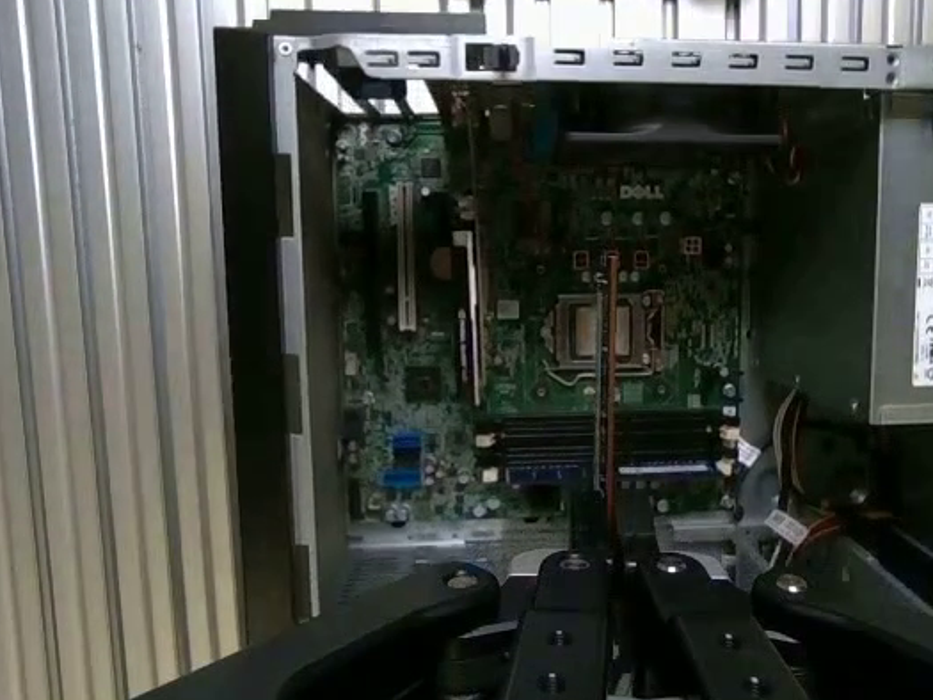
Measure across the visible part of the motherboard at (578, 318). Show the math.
Real size ≈ 24.5 cm
Endpoints: (341, 323), (742, 315)
Size in the image = √((742 - 341)² + (323 - 315)²) = 401 px
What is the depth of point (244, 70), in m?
0.255
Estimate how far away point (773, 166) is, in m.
0.383
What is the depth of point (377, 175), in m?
0.411
